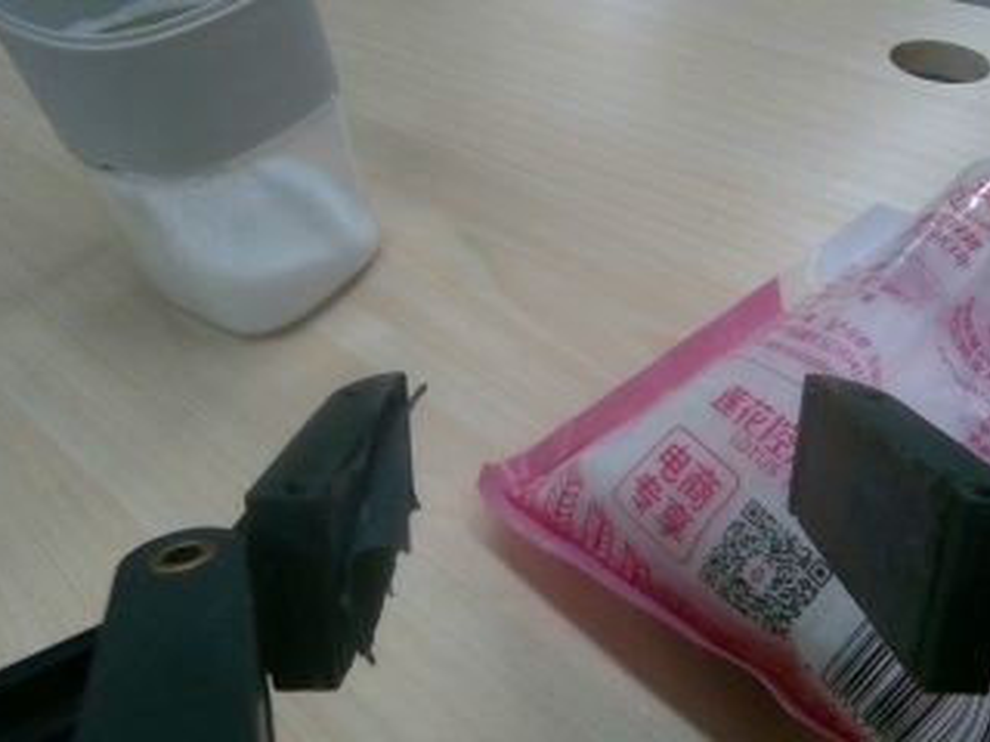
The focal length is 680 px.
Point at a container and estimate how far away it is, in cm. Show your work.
Position in the image: (224, 171)
Edges: (100, 185), (327, 41)
Size in pixels = √((327 − 100)² + (185 − 41)²) = 269 px
True size ≈ 7.8 cm
Depth = focal length × true size / size in pixels = 680 × 7.8 / 269 = 19.7 cm
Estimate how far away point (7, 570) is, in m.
0.182
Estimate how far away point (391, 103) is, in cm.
33.9
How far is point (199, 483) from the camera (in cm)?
19.7
